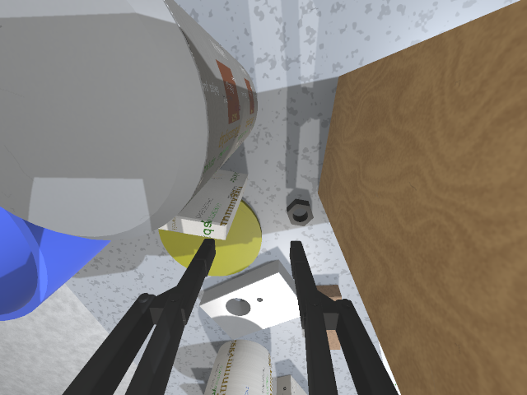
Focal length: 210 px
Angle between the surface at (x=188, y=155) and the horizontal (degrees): 45
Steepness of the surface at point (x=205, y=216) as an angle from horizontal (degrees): 88
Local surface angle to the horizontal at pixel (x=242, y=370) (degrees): 86
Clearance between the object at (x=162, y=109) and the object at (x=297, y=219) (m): 0.063
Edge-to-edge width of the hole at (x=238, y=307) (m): 0.026
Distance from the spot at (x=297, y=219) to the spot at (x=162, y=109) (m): 0.152
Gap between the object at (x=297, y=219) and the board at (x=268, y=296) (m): 0.047
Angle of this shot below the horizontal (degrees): 65
